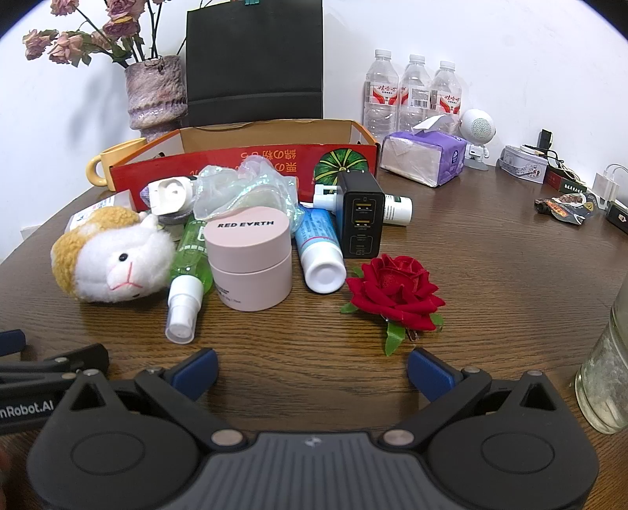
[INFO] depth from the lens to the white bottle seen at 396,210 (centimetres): 26.6
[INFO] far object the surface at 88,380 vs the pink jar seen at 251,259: pink jar seen at 251,259
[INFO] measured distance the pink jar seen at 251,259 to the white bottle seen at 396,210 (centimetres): 16.4
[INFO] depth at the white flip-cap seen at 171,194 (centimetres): 21.9
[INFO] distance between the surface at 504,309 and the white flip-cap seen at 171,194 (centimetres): 28.3
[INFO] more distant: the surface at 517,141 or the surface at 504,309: surface at 517,141
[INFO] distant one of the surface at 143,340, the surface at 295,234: surface at 295,234
